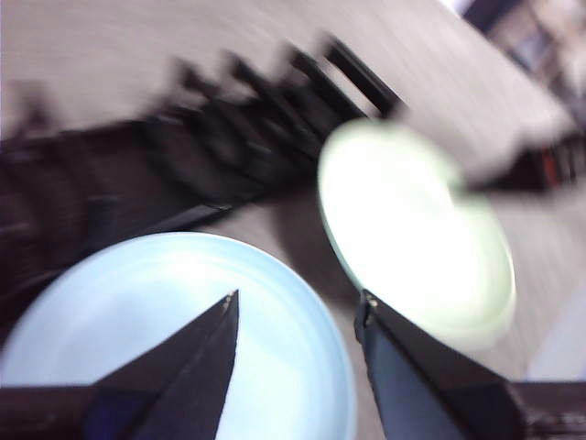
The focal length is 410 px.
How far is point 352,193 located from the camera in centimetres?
39.5

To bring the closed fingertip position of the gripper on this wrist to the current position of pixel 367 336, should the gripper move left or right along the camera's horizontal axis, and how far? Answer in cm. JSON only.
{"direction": "right", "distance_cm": 1.9}

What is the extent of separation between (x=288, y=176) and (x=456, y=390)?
1.038 ft

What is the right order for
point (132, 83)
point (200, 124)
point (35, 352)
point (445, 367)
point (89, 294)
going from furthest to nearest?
point (132, 83)
point (200, 124)
point (89, 294)
point (35, 352)
point (445, 367)

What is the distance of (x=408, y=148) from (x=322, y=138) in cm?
11.2

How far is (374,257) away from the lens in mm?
370

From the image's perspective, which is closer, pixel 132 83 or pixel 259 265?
pixel 259 265

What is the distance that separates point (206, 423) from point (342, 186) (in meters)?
0.305

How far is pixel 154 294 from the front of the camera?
0.947ft

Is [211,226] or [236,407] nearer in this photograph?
[236,407]

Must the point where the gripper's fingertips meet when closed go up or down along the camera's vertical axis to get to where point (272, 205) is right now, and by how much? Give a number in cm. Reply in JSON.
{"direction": "up", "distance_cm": 4.0}

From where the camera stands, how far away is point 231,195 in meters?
0.339

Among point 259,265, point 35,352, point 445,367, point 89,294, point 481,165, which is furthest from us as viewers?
point 481,165

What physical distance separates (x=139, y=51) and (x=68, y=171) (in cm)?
20.8

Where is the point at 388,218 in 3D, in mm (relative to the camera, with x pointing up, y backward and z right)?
(2, -402, 86)

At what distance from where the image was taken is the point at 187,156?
0.349 meters

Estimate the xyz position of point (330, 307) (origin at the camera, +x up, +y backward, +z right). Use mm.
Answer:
(-69, -331, 25)

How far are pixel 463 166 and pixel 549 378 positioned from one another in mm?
263

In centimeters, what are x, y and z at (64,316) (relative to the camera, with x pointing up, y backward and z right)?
(-6.0, -26.0, -14.6)

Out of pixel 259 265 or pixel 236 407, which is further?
pixel 259 265

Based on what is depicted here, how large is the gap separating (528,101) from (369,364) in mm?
775

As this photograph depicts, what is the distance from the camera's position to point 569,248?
50.9 cm

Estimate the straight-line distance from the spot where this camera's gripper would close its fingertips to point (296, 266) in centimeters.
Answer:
21.2

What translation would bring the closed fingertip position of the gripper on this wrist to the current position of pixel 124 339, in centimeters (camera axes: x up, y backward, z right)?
(-4.8, -13.2, -11.1)

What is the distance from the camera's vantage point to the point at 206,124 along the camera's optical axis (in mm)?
354

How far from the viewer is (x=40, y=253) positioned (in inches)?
9.77

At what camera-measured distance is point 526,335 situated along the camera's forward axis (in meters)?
0.389
